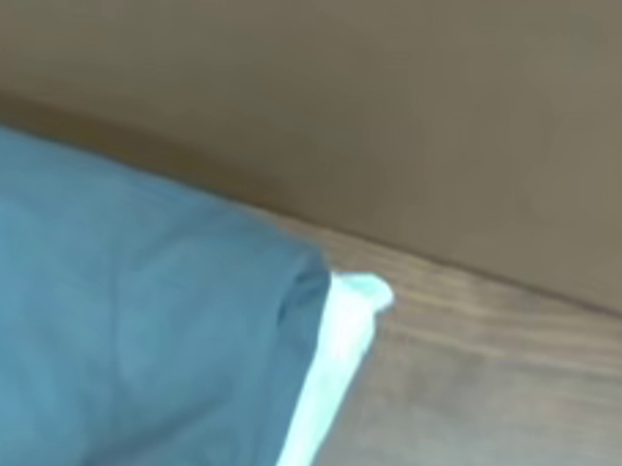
Guess how far point (x=420, y=83) is from the lens. In inches, please.
Approximately 13.8 inches

Which object, point (x=598, y=61) or point (x=267, y=119), has more distance to the camera?
Point (x=267, y=119)

How much distance separates the camera from point (x=585, y=69)? In inches, please.
Approximately 12.6 inches

